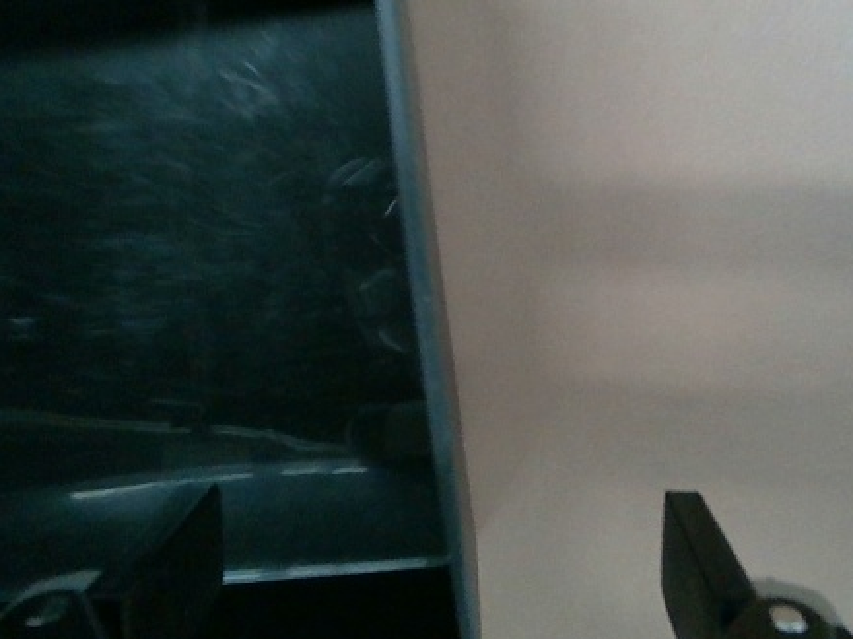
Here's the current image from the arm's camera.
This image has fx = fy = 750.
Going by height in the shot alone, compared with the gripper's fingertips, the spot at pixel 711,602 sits lower.
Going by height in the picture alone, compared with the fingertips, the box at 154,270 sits higher.
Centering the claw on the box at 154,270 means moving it 10.7 cm to the left and 3.6 cm up.
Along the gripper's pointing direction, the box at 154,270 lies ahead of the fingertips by 10.1 cm.
